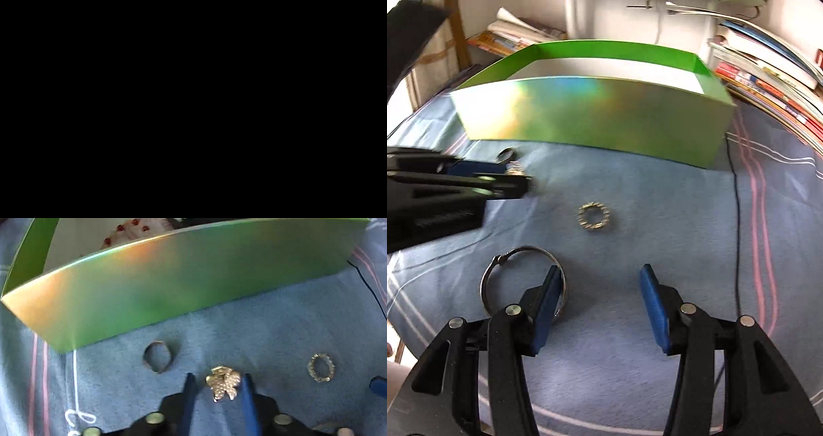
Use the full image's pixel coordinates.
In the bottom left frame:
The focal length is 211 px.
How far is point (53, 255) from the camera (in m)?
0.14
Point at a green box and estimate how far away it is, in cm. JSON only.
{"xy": [183, 287], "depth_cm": 12.7}
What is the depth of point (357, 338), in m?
0.16
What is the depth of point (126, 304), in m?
0.12
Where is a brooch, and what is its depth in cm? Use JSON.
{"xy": [222, 387], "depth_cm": 12.8}
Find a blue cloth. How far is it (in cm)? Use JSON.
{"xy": [285, 328], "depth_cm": 15.9}
